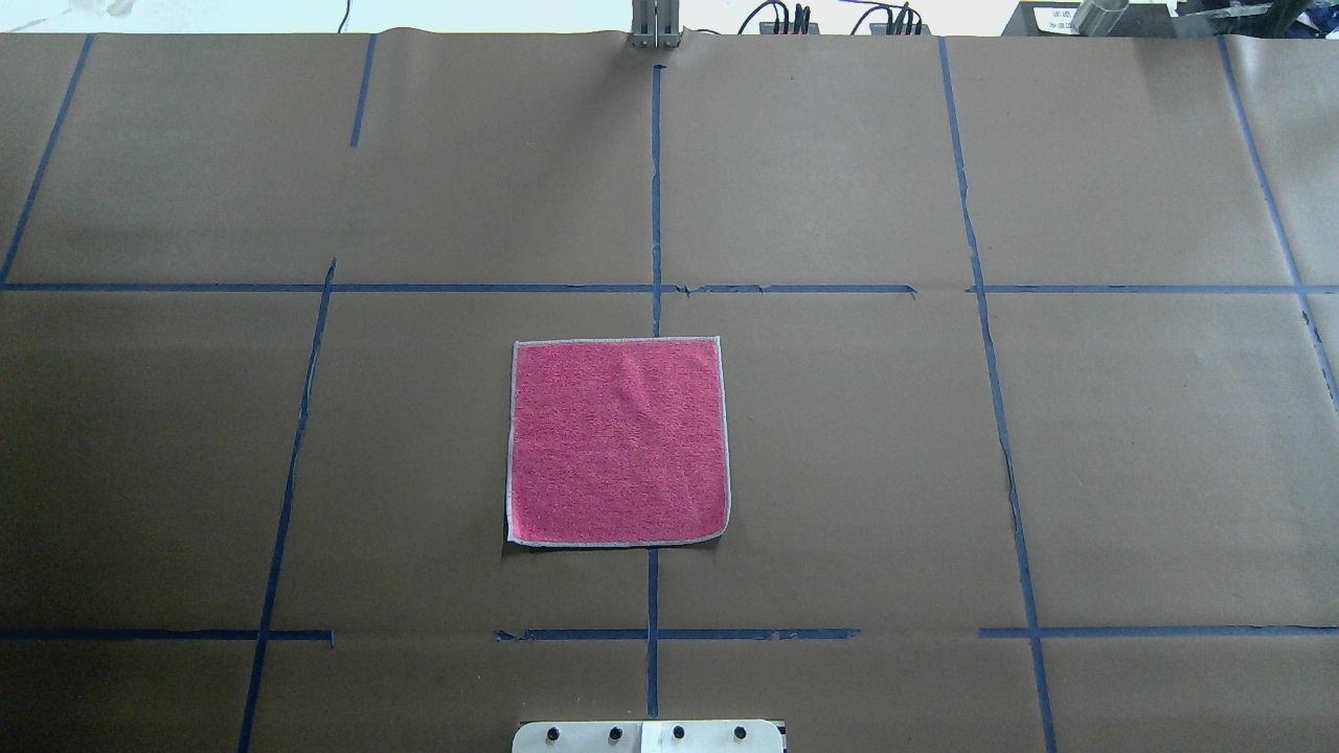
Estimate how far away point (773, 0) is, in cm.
112.6
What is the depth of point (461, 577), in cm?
77.2
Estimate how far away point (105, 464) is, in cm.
81.5
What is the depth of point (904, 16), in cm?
112.5
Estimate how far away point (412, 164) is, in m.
0.957
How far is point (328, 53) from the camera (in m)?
1.023
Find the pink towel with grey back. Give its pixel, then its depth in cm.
(612, 441), 82.5 cm
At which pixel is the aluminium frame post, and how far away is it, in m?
(655, 23), 0.992 m
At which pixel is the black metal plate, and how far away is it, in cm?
(1030, 19), 110.0 cm
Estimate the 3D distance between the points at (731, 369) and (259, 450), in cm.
54.1
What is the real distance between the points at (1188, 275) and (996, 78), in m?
0.363
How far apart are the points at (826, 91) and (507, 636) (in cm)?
80.4
